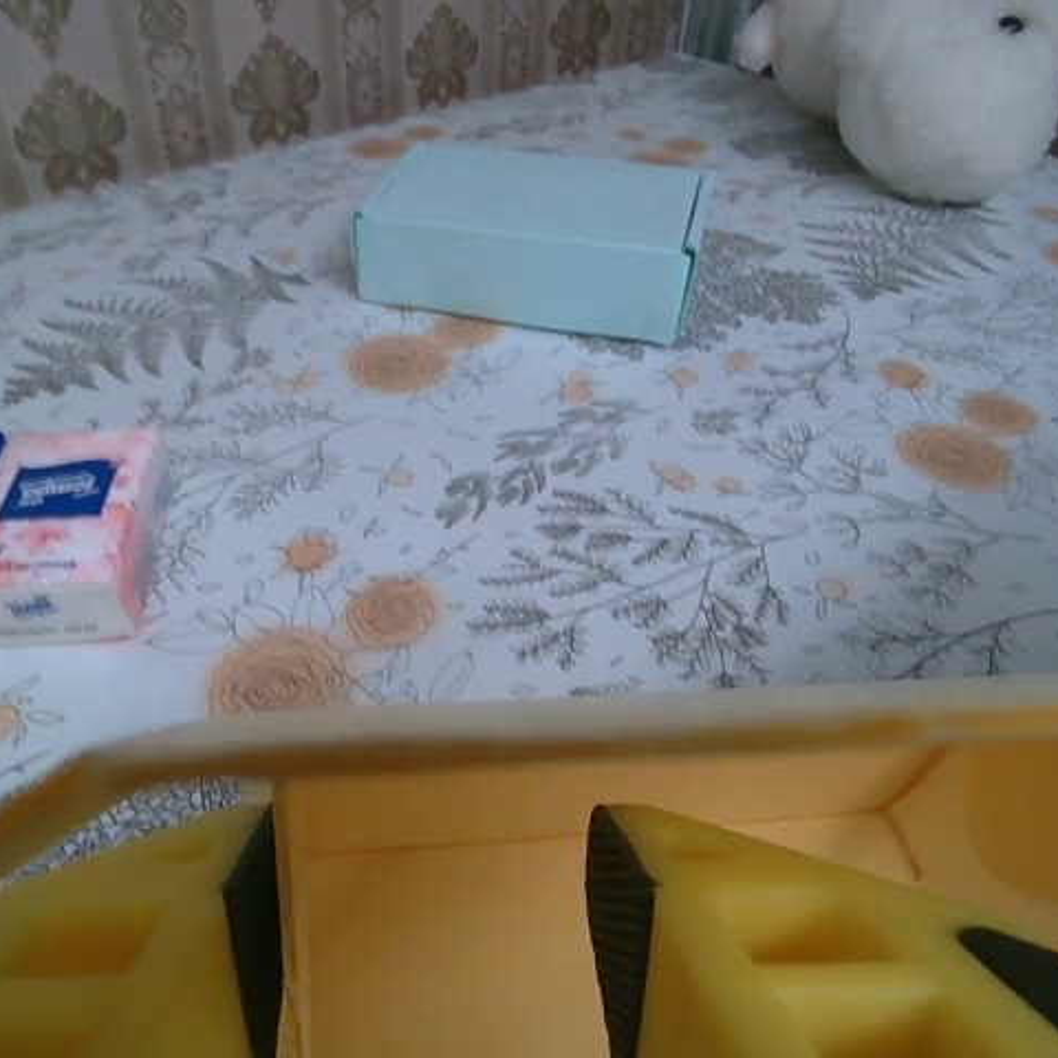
- How far does the camera sit from the teal box?
- Approx. 36.7 cm
- Figure out the length of the teal box.
- Approx. 14.9 cm
